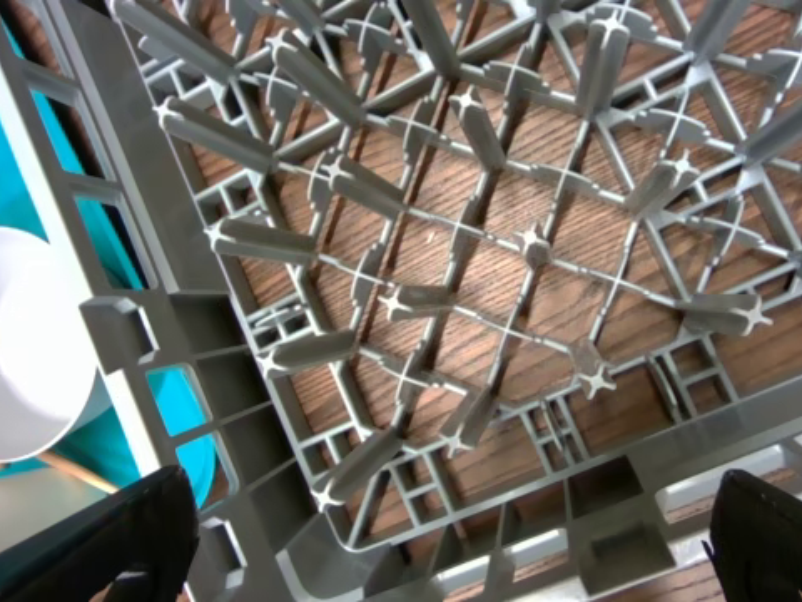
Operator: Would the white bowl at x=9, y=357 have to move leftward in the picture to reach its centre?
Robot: no
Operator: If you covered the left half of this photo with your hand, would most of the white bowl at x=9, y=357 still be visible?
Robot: no
